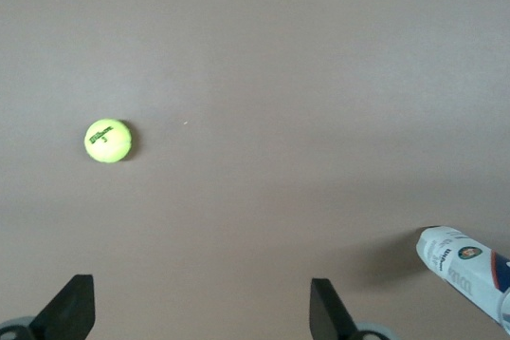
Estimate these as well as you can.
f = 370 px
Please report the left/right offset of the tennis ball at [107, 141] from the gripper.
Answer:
16.9 centimetres left, roughly.
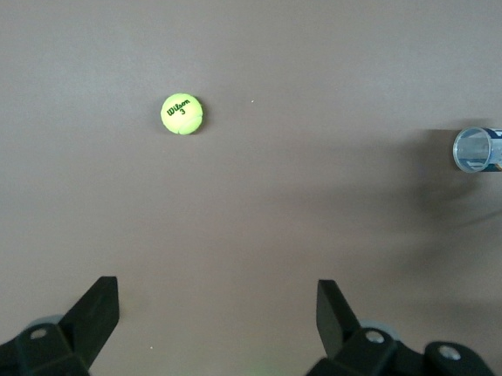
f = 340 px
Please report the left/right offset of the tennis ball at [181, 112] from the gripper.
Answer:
8.4 centimetres left, roughly.
